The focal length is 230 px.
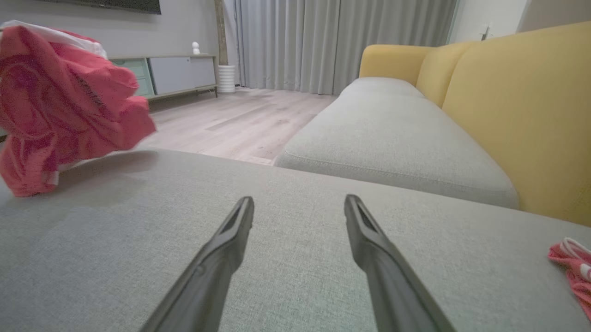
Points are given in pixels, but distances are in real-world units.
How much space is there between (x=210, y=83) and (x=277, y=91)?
1.098 m

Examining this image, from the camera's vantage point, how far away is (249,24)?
3390mm

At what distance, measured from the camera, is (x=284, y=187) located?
1.065ft

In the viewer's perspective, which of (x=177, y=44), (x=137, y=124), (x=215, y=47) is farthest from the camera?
(x=215, y=47)

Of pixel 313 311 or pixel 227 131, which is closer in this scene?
pixel 313 311

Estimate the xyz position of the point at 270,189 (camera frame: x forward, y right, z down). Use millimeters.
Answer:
(317, -36, 7)

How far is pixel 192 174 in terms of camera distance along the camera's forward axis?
35.3 cm

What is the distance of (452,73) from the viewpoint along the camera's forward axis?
1.268 m

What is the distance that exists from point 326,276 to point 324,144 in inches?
16.63

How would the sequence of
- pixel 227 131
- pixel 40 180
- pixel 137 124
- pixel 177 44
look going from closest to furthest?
pixel 40 180 → pixel 137 124 → pixel 227 131 → pixel 177 44

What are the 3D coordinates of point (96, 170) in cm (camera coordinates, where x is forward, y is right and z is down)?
(35.2, -31.6, -2.2)

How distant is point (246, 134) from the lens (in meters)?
1.701

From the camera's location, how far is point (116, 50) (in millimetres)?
1937

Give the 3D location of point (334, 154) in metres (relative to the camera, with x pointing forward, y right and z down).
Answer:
(0.540, 0.090, -0.072)

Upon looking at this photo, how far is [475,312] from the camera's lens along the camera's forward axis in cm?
17.1

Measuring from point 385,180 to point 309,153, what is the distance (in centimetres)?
18.3

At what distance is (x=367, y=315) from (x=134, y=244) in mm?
220

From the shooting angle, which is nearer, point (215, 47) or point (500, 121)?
point (500, 121)

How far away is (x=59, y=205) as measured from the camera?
0.270m

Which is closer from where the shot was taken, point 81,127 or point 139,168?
point 81,127

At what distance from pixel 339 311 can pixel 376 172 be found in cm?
38.1

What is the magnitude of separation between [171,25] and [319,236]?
10.198 ft

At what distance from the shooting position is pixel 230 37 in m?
3.402
